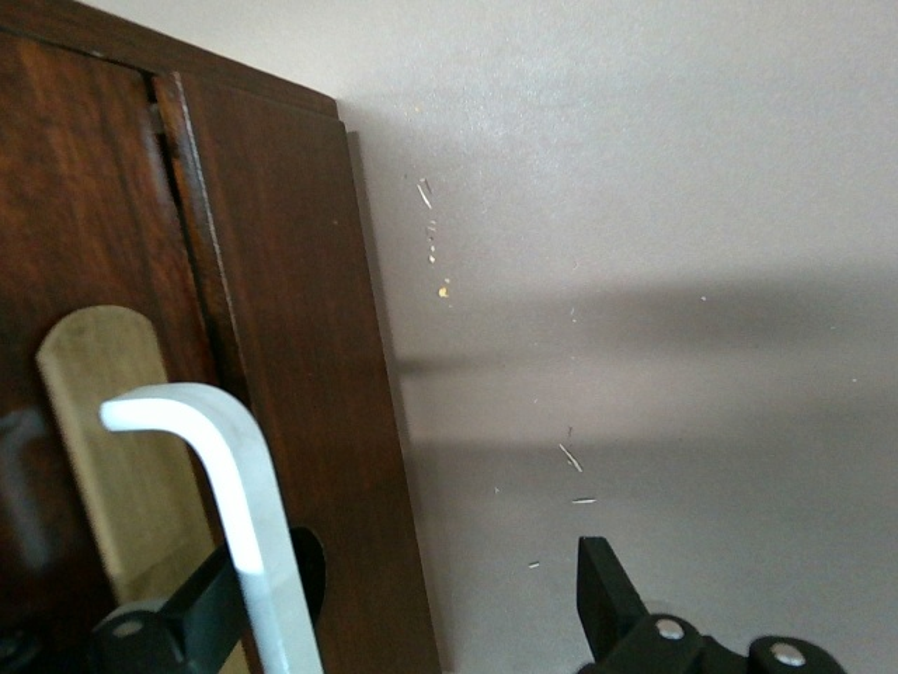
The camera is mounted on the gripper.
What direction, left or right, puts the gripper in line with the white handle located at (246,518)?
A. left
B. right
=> A. left
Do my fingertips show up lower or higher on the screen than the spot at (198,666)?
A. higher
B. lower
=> A. higher
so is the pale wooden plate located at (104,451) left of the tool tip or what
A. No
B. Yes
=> B. Yes
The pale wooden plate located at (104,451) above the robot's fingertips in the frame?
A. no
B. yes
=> B. yes
